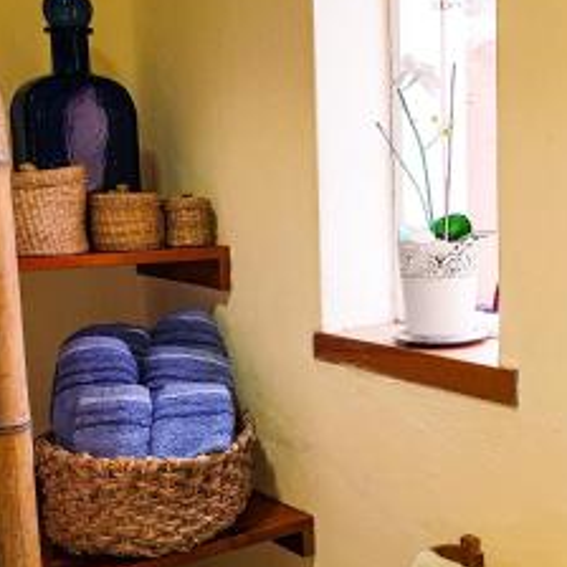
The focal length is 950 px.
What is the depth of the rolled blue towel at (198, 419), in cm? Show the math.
Opposite edges: (151, 419), (236, 419)
Actual size: about 11.7 cm
Size in the image = 236 - 151 = 85 px
Depth = focal length * actual size / size in the image = 950 * 11.7 / 85 = 130.8 cm
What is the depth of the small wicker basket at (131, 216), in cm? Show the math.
Opposite edges: (88, 220), (164, 220)
Actual size: about 11.6 cm
Size in the image = 164 - 88 = 76 px
Depth = focal length * actual size / size in the image = 950 * 11.6 / 76 = 145.0 cm
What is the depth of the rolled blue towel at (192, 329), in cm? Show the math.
Opposite edges: (149, 329), (224, 338)
Actual size: about 11.8 cm
Size in the image = sqrt((224 - 149)^2 + (338 - 329)^2) = 76 px
Depth = focal length * actual size / size in the image = 950 * 11.8 / 76 = 147.5 cm
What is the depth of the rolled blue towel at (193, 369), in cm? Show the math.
Opposite edges: (143, 369), (232, 370)
Actual size: about 13.1 cm
Size in the image = sqrt((232 - 143)^2 + (370 - 369)^2) = 89 px
Depth = focal length * actual size / size in the image = 950 * 13.1 / 89 = 139.8 cm
